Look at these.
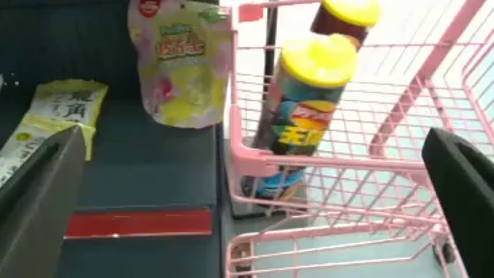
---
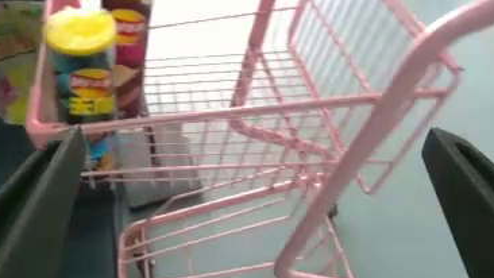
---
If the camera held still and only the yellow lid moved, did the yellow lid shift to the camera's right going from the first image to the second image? no
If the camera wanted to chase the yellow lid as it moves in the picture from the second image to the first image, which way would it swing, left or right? right
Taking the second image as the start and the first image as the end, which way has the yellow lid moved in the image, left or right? right
